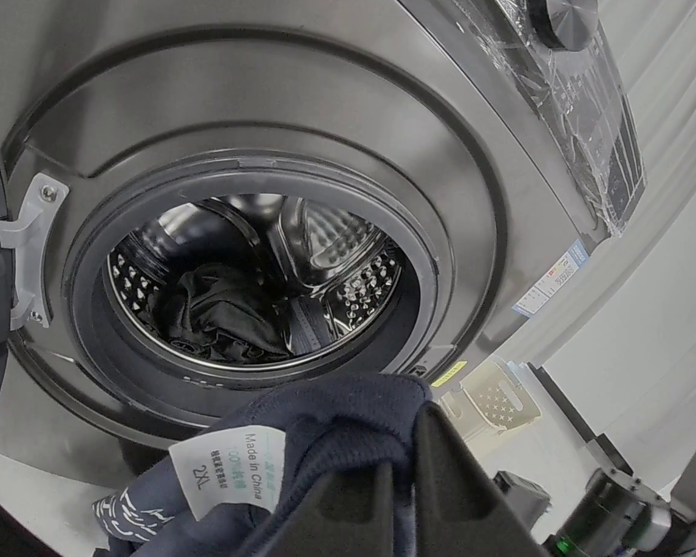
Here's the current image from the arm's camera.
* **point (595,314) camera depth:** 192.7 centimeters
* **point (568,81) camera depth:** 15.5 centimeters
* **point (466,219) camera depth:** 23.7 centimeters
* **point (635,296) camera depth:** 170.1 centimeters
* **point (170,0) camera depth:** 10.0 centimeters
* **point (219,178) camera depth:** 16.5 centimeters
